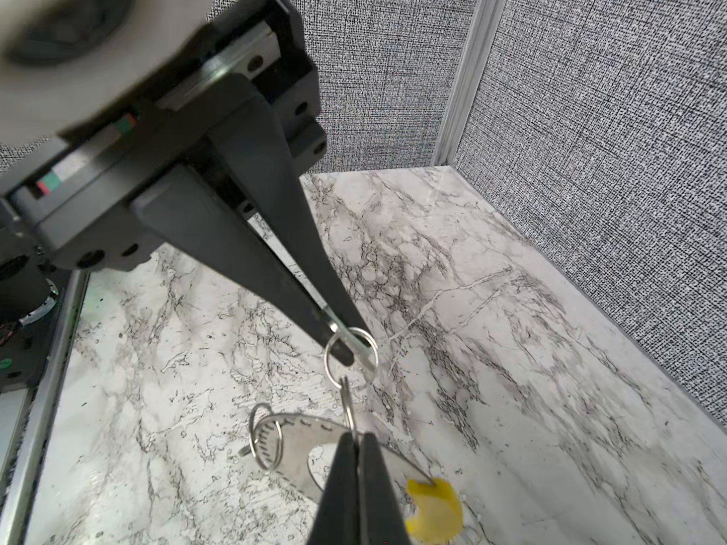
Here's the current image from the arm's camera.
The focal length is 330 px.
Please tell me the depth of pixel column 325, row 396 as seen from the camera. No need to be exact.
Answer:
Roughly 15 inches
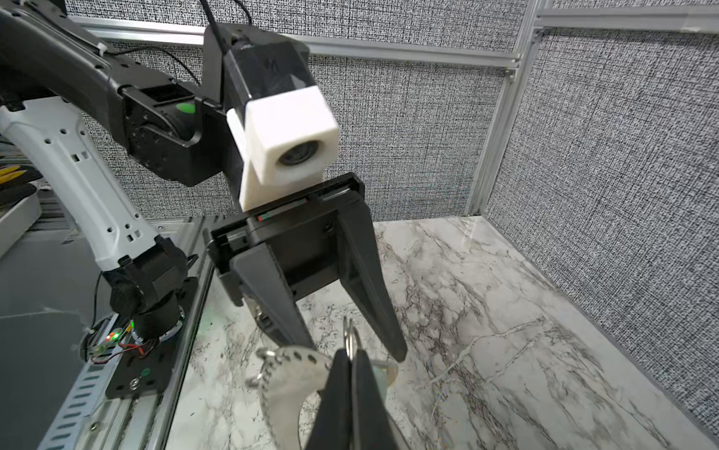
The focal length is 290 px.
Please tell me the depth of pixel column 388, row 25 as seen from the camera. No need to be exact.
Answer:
Roughly 23 inches
